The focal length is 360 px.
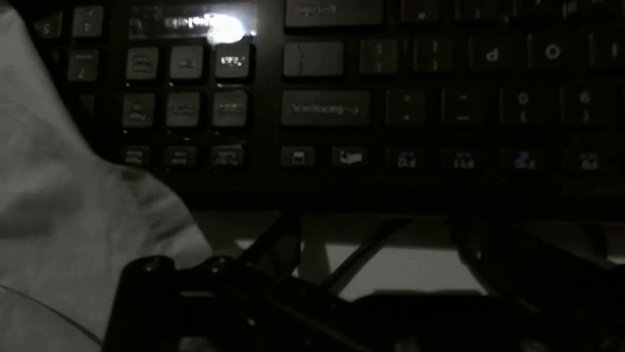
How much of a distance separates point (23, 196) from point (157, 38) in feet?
0.26

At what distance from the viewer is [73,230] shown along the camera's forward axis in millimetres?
145

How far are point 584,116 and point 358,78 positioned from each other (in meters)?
0.08

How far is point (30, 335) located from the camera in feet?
0.48

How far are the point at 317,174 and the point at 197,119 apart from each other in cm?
5.1

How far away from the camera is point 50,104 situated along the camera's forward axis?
13.8 centimetres

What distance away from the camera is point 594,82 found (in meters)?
0.12

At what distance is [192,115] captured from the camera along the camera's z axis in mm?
140

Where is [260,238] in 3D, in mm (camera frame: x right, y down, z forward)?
(-19, 21, 124)

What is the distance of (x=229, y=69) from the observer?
0.14 meters

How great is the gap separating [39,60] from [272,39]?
0.305 ft

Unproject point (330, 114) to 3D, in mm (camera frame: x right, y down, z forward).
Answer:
(6, -24, 135)

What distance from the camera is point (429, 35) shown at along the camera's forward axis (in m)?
0.13

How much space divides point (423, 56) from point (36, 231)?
0.17 metres

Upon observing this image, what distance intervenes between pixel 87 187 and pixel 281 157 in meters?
0.08

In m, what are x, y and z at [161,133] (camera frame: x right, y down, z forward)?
(-0.061, -0.018, 0.143)

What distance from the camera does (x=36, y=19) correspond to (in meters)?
0.15

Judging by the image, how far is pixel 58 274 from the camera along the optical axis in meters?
0.15
